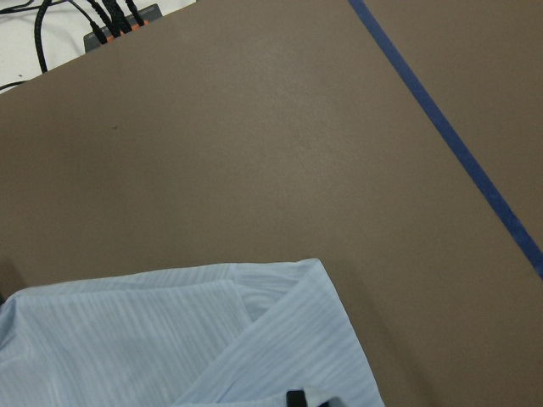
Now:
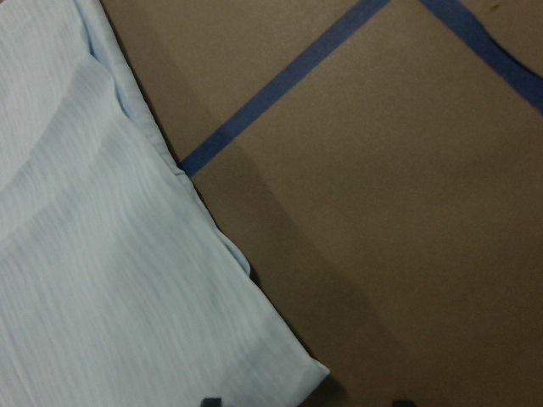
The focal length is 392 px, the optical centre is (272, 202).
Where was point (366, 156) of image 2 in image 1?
out of view
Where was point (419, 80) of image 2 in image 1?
out of view
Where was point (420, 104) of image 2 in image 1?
out of view
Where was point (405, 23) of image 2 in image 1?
out of view
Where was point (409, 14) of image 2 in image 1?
out of view
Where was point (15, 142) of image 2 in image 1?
out of view
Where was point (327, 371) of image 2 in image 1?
out of view
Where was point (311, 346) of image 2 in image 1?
out of view
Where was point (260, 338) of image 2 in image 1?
out of view
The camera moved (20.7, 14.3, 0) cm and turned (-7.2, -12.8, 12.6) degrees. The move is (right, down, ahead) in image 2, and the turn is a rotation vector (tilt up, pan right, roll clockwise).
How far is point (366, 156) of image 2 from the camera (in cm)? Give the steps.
Same point in image 1: out of view, so can't triangulate
Estimated depth ≈ 16.3 cm
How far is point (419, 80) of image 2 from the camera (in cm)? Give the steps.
Same point in image 1: out of view, so can't triangulate
Estimated depth ≈ 15.9 cm
